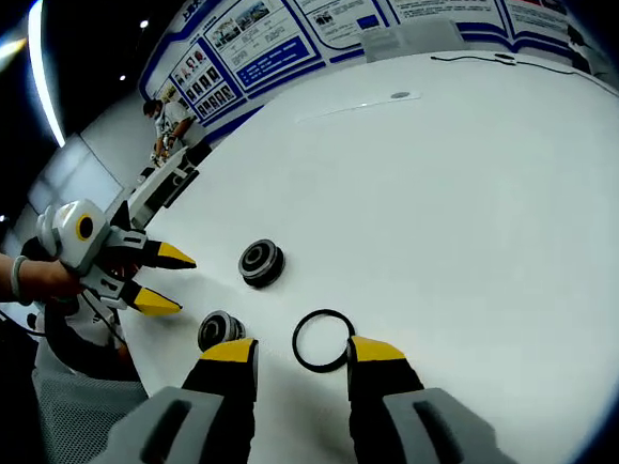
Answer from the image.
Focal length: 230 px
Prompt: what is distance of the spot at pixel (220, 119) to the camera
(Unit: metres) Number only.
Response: 2.782

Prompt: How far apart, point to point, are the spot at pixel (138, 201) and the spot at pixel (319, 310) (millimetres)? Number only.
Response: 2092

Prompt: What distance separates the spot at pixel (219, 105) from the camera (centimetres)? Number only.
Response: 256.9

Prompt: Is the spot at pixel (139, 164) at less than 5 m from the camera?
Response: Yep.

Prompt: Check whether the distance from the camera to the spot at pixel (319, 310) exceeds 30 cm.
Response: Nope.

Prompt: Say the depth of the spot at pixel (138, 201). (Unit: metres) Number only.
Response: 1.566

